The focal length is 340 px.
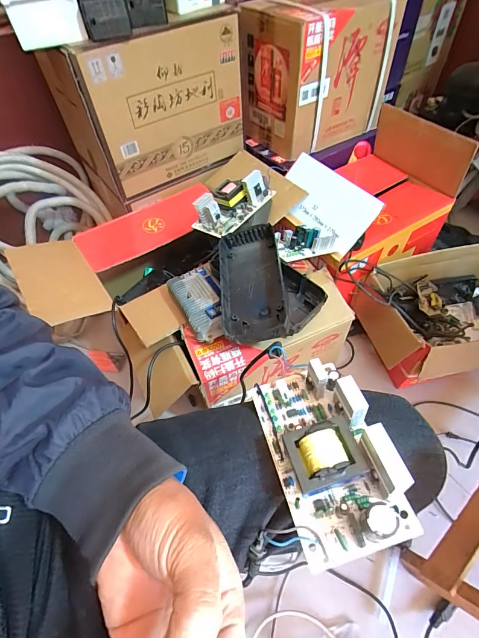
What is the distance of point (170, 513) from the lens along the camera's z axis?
20.5 cm

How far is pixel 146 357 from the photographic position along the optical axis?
0.658 metres

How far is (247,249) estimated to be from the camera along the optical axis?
25.12 inches

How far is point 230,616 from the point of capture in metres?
0.199

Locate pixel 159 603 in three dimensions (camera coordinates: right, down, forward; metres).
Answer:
(-0.050, 0.179, 0.215)

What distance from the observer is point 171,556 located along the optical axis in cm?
18.7

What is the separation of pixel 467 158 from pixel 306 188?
35.4cm

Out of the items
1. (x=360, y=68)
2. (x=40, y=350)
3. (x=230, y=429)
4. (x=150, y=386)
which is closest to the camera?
(x=40, y=350)

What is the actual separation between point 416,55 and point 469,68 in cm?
19.2

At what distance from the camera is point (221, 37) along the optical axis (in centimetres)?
72.0

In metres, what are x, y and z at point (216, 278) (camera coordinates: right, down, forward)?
(-0.043, -0.077, 0.653)

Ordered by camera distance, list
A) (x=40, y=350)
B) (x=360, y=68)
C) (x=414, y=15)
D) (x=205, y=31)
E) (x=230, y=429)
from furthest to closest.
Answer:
1. (x=414, y=15)
2. (x=360, y=68)
3. (x=205, y=31)
4. (x=230, y=429)
5. (x=40, y=350)

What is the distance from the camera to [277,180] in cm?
82.8

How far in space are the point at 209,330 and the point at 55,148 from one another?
0.852 metres

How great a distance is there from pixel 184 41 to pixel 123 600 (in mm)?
849

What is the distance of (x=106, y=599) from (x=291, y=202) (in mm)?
774

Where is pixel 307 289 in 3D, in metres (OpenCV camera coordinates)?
(0.126, -0.055, 0.632)

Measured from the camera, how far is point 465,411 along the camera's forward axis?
781 mm

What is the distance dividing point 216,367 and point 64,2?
25.99 inches

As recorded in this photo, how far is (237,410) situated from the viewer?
1.172 feet

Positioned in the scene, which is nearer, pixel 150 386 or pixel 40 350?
pixel 40 350

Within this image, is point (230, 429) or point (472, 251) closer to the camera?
point (230, 429)

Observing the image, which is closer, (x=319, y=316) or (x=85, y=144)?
(x=319, y=316)
